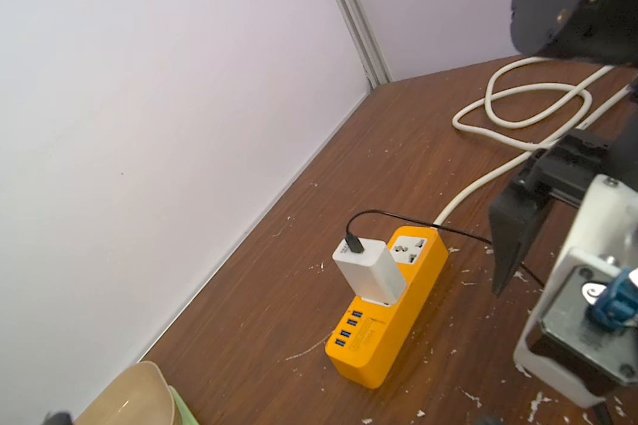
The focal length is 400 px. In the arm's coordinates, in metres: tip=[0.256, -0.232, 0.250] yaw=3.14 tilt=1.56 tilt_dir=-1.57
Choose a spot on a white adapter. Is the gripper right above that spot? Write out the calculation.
White adapter: pixel (367, 269)
Going straight down, the gripper lands: below the image
Gap right in the image ~ 0.007 m
Gap up in the image ~ 0.230 m
Image right, in the arm's axes = (cos(yaw), sin(yaw)) = (cos(3.14), sin(3.14)) = (-1.000, 0.002)
Image up, in the arm's axes = (-sin(yaw), cos(yaw)) = (-0.002, -1.000)
Move = gap right * image right + gap up * image up = 0.007 * (-1.000, 0.002) + 0.230 * (-0.002, -1.000) = (-0.007, -0.230) m
Target = tip + move = (0.256, -0.232) + (-0.007, -0.230) = (0.249, -0.462) m
Distance to move = sqrt((-0.007)**2 + (-0.230)**2) = 0.230 m
Lined up (within 0.02 m)? 0.230 >= 0.02, so no
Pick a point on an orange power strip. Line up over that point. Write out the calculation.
Orange power strip: pixel (382, 314)
Going straight down, the gripper lands: below the image
Gap right in the image ~ -0.001 m
Gap up in the image ~ 0.219 m
Image right, in the arm's axes = (cos(yaw), sin(yaw)) = (cos(3.14), sin(3.14)) = (-1.000, 0.002)
Image up, in the arm's axes = (-sin(yaw), cos(yaw)) = (-0.002, -1.000)
Move = gap right * image right + gap up * image up = -0.001 * (-1.000, 0.002) + 0.219 * (-0.002, -1.000) = (0.001, -0.219) m
Target = tip + move = (0.256, -0.232) + (0.001, -0.219) = (0.257, -0.451) m
Distance to move = sqrt(0.001**2 + (-0.219)**2) = 0.219 m
Lined up to begin with (within 0.02 m)? 0.219 >= 0.02, so no
